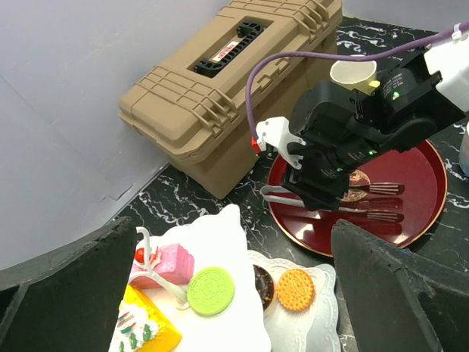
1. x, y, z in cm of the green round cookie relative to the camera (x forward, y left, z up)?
(29.2, 2.3, -9.1)
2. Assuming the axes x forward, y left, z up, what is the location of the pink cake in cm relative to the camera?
(29.4, 5.8, -6.8)
